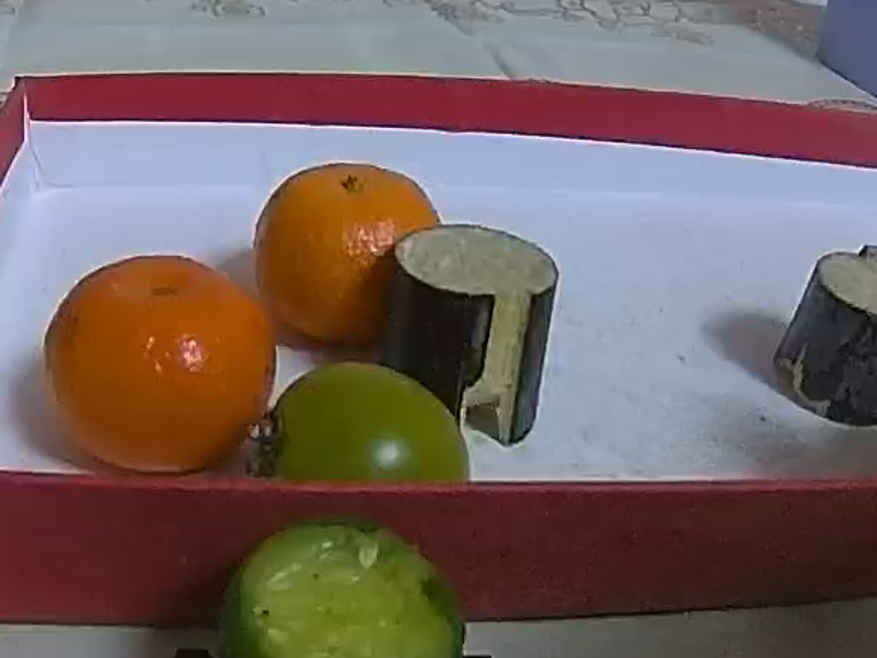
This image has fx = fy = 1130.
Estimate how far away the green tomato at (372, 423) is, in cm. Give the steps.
Real span ~ 3.2 cm
Edge pixels: (268, 423), (457, 423)
Apparent span = 457 - 268 = 189 px
Depth = focal length * real span / apparent span = 1130 * 3.2 / 189 = 19.1 cm
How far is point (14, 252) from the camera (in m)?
0.285
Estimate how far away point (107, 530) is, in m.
0.166
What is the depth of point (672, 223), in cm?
32.8
